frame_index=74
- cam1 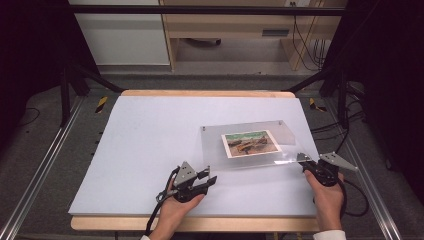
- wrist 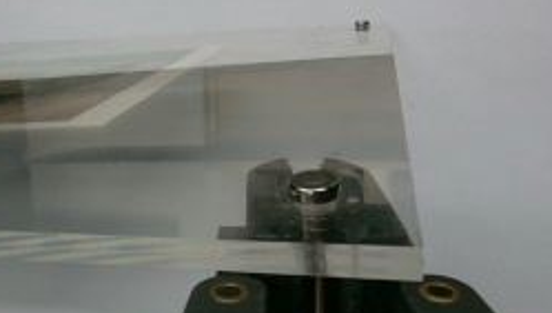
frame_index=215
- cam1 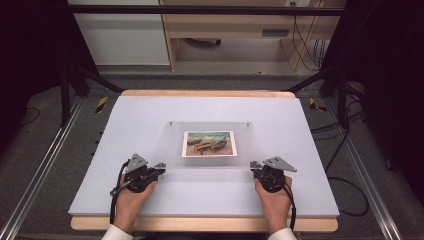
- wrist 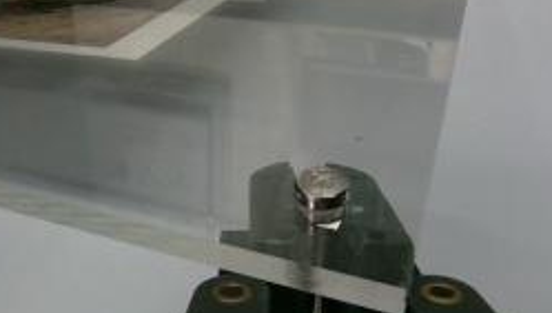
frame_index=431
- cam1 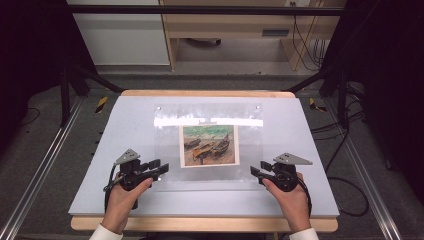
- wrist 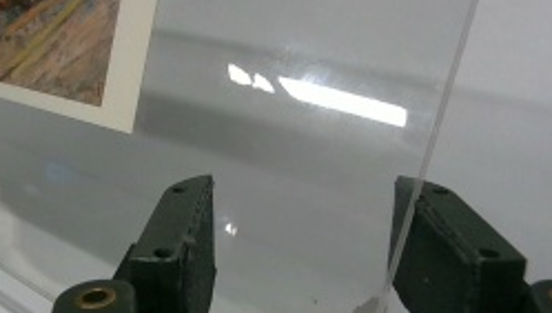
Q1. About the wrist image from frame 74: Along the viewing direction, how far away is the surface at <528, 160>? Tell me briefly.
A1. Roughly 19.1 centimeters from the viewpoint.

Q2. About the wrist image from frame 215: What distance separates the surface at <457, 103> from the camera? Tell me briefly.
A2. Depth: 17.9 centimeters.

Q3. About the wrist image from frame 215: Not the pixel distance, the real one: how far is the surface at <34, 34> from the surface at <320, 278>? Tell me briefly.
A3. Just about 10.6 centimeters.

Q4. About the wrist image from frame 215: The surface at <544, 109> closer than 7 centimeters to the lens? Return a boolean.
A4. false

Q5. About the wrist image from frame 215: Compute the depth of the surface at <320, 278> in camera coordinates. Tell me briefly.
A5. Roughly 7.2 centimeters from the viewpoint.

